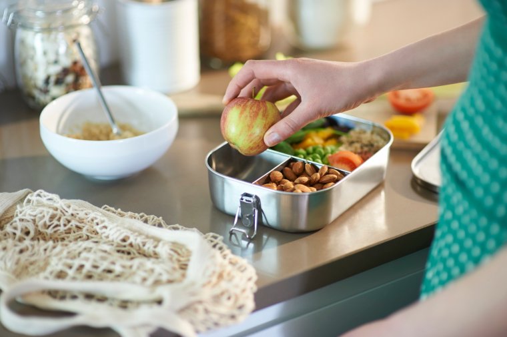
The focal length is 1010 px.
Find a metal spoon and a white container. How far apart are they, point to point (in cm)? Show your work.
Metal spoon: pixel (98, 90), depth ≈ 119.9 cm
White container: pixel (109, 151), depth ≈ 110.6 cm
Offset in the image plane ≈ 7.8 cm
Depth offset = 119.9 − 110.6 = 9.3 cm
Straight-line distance = √(offset in the image plane² + depth offset²) = √(7.8² + 9.3²) = 12.1 cm
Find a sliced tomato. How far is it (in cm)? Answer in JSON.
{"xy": [411, 99], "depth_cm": 128.9}
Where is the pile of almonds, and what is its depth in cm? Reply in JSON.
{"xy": [303, 178], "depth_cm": 106.7}
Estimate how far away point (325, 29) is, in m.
1.47
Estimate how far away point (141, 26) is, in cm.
131.3
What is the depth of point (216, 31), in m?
1.42
